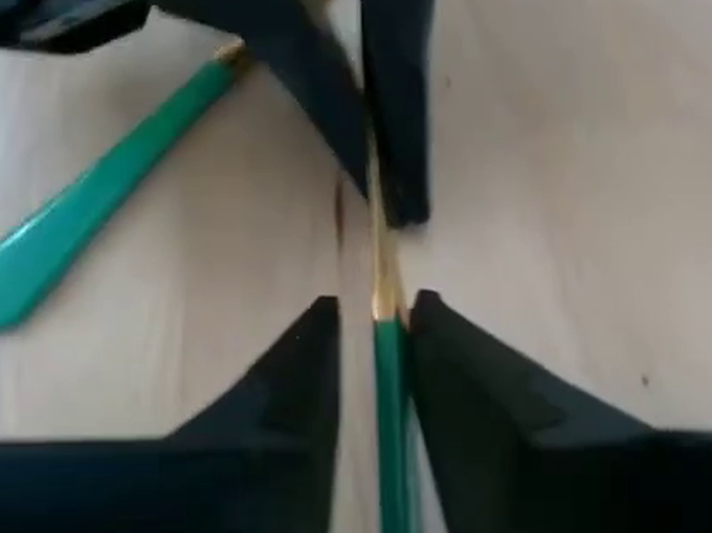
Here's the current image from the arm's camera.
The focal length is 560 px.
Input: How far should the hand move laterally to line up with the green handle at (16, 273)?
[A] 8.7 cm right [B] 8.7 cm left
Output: B
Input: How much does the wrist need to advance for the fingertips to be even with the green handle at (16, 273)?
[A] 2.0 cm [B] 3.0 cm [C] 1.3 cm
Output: B
